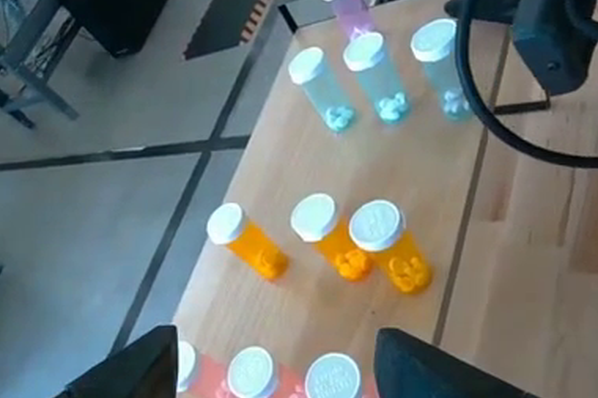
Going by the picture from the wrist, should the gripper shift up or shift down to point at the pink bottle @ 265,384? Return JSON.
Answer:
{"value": "down"}
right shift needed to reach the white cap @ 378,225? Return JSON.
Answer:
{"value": true}
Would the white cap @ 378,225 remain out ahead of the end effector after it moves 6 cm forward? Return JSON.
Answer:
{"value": true}
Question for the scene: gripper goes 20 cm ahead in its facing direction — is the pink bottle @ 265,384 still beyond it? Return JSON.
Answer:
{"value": false}
